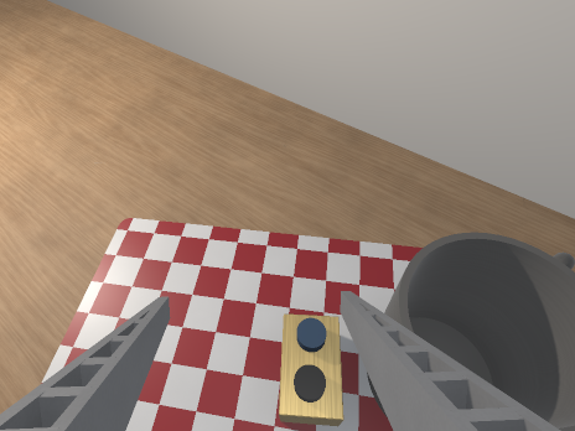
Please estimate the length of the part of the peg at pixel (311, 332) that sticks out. 1.1 centimeters
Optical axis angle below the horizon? 55°
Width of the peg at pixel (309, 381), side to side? 1.9 centimeters
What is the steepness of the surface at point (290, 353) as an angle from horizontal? 0°
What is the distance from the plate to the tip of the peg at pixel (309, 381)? 1.1 centimeters
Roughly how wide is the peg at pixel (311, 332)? 1.9 centimeters
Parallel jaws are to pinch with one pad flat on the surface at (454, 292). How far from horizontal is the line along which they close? 1°
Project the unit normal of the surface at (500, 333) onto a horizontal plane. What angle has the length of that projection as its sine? 89°
